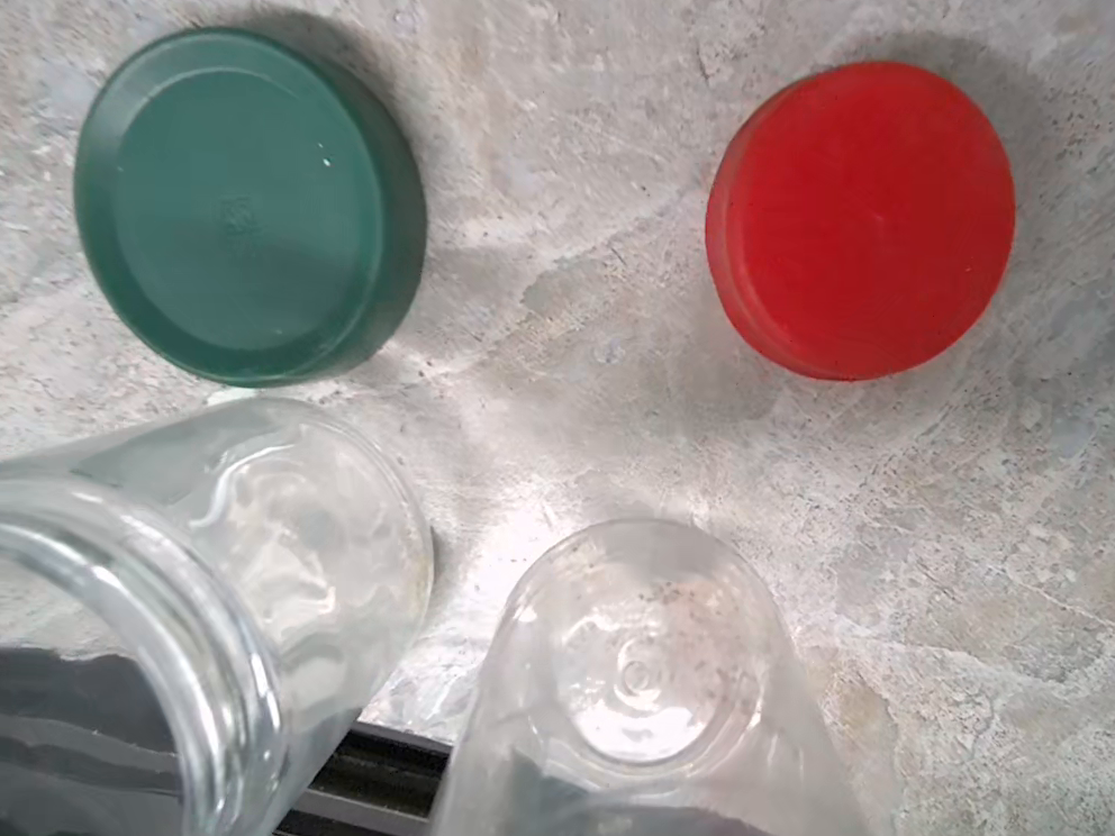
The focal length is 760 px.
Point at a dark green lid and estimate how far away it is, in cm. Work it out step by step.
Position in the image: (252, 214)
Edges: (75, 207), (424, 207)
Apparent size = 424 − 75 = 349 px
True size ≈ 8.4 cm
Depth = focal length × true size ÷ apparent size = 760 × 8.4 ÷ 349 = 18.3 cm
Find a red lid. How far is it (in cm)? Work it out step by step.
Position in the image: (859, 218)
Edges: (709, 259), (1012, 184)
Apparent size = √((1012 − 709)² + (259 − 184)²) = 312 px
True size ≈ 6.8 cm
Depth = focal length × true size ÷ apparent size = 760 × 6.8 ÷ 312 = 16.6 cm
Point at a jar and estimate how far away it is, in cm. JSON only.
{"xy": [146, 620], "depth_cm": 12.2}
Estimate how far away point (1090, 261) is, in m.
0.198
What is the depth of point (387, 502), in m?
0.204
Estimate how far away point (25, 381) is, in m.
0.217
